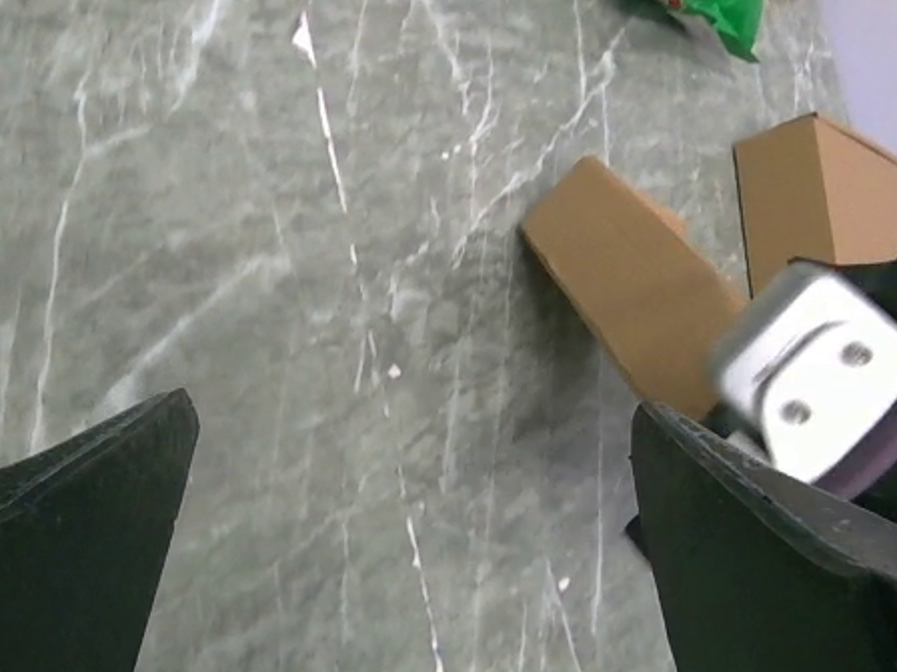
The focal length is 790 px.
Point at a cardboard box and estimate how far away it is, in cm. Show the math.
Pixel: (653, 301)
Edges: (591, 329), (691, 248)
Apparent size = √((691 − 591)² + (329 − 248)²) = 129 px
Real size ≈ 5.5 cm
Distance = focal length × real size ÷ apparent size = 790 × 5.5 ÷ 129 = 33.7 cm
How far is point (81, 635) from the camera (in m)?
0.105
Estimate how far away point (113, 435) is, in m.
0.116
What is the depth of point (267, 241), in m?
0.334
